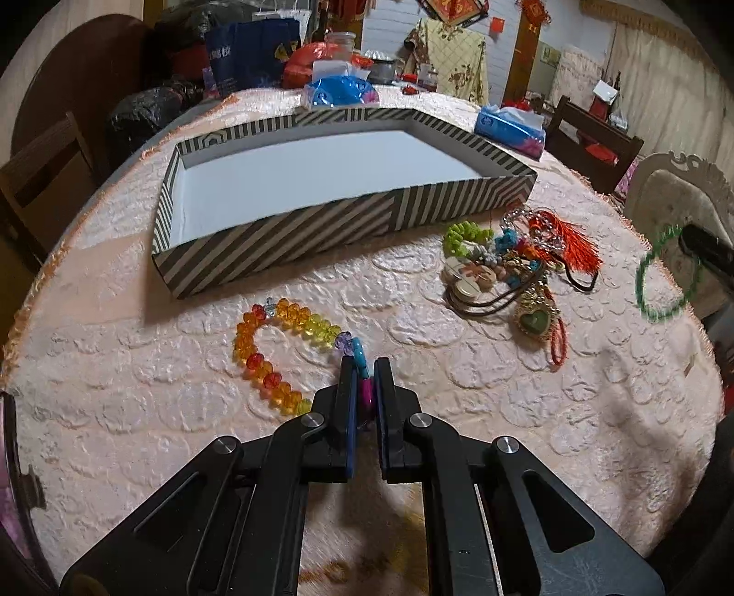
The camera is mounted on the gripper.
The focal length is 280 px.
> Give the depth of point [229, 306] relative to the camera.
Looks like 147 millimetres.
> How far apart are point [562, 345] and point [207, 109] in real space, point to point?
Best guess: 794 millimetres.
> What's the range from the camera to point [314, 193]?
It's about 223 millimetres away.
> What's the camera depth reading for point [588, 385]?
I'd estimate 127 millimetres.
